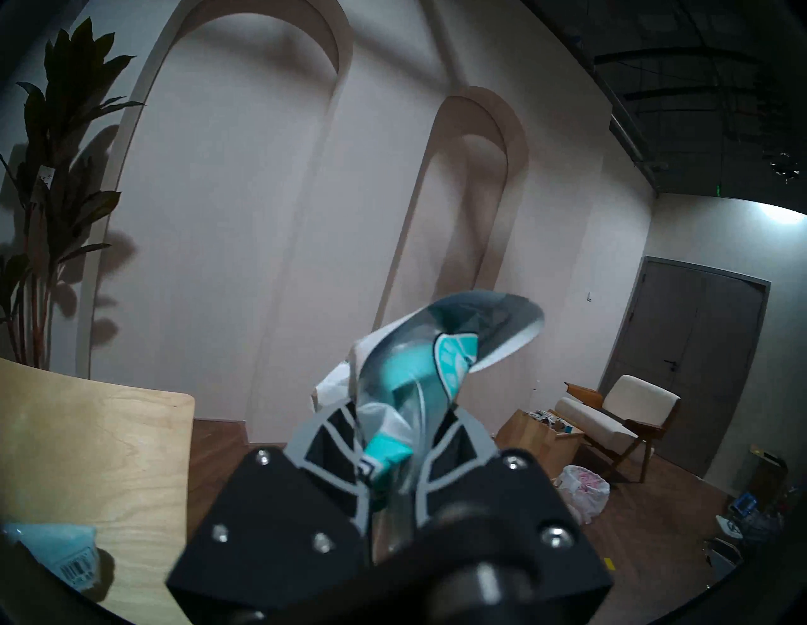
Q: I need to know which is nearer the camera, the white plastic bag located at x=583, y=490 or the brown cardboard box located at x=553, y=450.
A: The white plastic bag.
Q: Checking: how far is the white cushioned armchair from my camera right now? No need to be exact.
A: Approximately 225cm.
